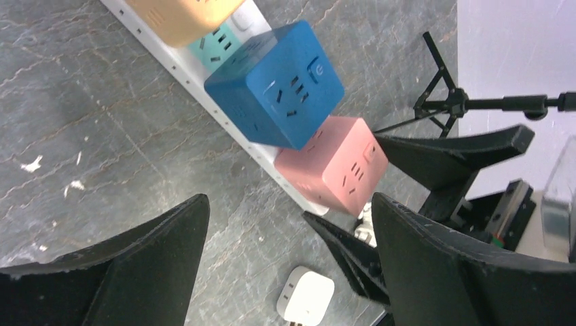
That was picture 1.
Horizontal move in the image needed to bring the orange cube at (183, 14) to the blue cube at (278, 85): right.
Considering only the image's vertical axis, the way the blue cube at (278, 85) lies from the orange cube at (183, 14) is down.
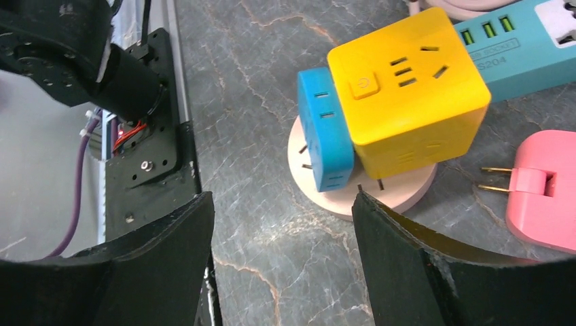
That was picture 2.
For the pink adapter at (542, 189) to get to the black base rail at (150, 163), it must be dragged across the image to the left.
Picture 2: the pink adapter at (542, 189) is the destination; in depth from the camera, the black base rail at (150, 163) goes closer
